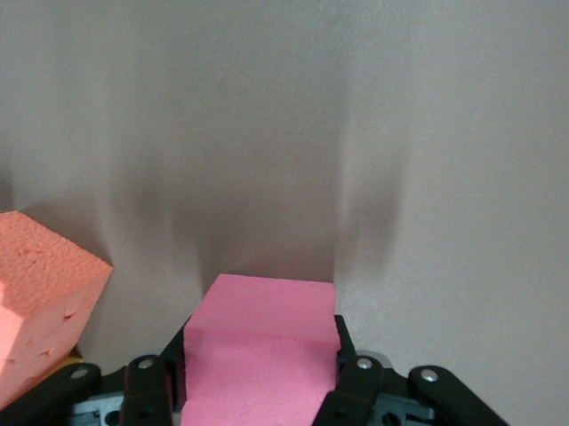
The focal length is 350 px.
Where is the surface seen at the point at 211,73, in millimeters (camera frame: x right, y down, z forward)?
(-36, -68, 163)

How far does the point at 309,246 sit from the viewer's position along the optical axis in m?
0.175

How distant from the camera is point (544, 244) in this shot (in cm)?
16.7

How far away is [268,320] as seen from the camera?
132mm

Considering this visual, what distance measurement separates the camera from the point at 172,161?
0.563ft

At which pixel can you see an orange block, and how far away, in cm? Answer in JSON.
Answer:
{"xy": [41, 292], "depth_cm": 14.4}

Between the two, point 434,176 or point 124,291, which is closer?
point 434,176

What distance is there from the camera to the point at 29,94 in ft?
0.559

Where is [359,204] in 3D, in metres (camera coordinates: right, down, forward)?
(0.035, -0.006, 0.169)

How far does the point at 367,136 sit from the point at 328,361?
0.102 metres

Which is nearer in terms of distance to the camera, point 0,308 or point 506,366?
point 0,308

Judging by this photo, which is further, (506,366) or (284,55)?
(506,366)

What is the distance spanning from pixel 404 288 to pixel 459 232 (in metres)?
0.038

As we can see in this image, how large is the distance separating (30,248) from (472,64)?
22.3 centimetres

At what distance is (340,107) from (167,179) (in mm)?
92

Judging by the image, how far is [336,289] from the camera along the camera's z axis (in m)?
0.178

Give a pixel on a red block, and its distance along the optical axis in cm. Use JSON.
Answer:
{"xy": [258, 355], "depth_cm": 12.3}

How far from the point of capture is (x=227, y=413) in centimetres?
12.7

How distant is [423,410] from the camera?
0.329 ft
